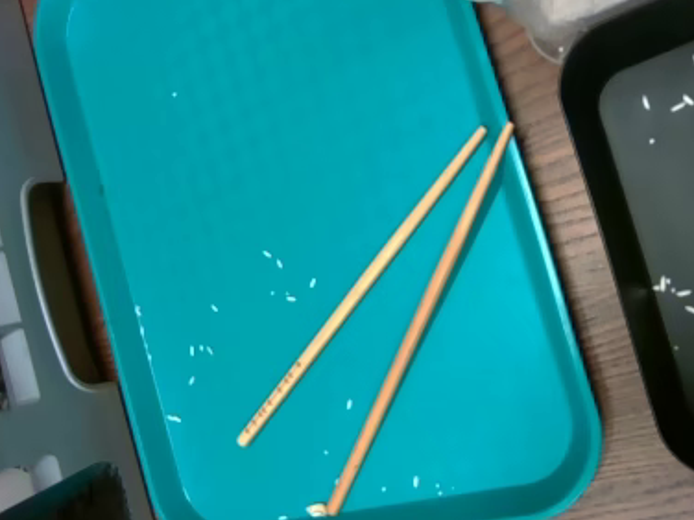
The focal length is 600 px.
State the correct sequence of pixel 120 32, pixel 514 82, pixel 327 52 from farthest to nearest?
1. pixel 120 32
2. pixel 327 52
3. pixel 514 82

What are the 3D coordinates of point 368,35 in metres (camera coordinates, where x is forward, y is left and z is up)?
(0.328, -0.012, 0.121)

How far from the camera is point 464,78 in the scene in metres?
0.300

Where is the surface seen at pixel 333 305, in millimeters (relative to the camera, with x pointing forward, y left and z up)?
(345, 7, -26)

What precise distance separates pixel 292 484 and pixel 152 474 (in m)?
0.107

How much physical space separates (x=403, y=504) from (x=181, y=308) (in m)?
0.191

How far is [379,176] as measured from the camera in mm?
327

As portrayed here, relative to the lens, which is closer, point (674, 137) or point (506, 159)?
point (674, 137)

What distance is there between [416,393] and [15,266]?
0.282 metres

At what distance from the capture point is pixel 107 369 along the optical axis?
45.1 cm

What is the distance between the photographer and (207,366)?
398mm

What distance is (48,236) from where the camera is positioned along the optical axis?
0.454 m

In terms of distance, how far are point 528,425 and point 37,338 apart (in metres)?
0.321

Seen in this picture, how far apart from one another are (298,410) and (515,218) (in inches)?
6.84

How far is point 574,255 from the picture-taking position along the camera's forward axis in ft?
0.906

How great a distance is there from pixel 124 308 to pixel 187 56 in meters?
0.175

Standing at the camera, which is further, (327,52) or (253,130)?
(253,130)

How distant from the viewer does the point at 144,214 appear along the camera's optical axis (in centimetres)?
42.1

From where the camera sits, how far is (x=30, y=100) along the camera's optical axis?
0.464m

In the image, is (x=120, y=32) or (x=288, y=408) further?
(x=120, y=32)

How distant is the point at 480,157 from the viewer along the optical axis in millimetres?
298

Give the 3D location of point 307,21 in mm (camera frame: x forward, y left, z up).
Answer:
(348, 21, 136)

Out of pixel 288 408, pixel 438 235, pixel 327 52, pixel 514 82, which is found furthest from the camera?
pixel 288 408
